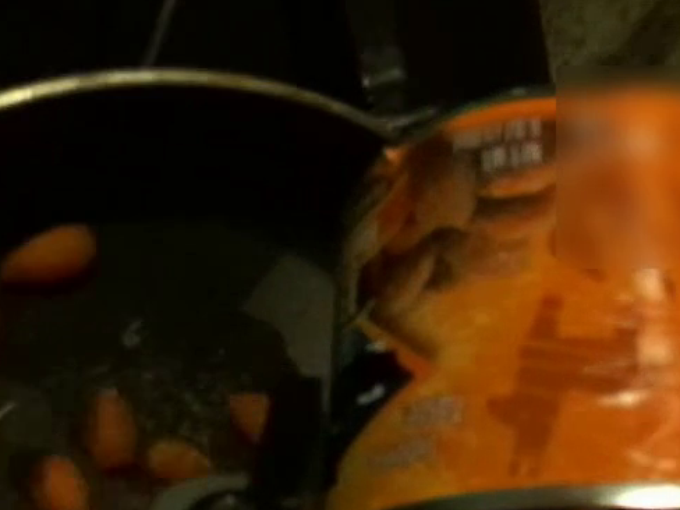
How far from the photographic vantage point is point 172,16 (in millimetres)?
240

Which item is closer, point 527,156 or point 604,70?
point 527,156

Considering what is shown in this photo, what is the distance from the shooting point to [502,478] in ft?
0.385

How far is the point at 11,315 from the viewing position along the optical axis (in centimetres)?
23.0

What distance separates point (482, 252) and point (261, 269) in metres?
0.123

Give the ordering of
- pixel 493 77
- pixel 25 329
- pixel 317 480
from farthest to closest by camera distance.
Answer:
pixel 493 77
pixel 25 329
pixel 317 480

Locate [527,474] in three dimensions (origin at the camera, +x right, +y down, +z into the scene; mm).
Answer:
(22, 26, 117)

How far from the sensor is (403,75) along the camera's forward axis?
0.294m

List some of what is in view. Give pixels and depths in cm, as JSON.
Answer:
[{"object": "can", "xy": [595, 339], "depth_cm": 12.4}]

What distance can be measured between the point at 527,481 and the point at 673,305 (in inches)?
1.15

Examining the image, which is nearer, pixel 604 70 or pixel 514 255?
pixel 514 255

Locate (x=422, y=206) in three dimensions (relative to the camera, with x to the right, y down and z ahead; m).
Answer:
(0.012, -0.007, 0.143)

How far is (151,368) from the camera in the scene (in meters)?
0.244

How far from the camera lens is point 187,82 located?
199 mm

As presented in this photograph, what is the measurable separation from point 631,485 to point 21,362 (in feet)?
0.519

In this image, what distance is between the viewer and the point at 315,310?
258mm

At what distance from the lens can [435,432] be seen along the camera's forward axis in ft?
0.406
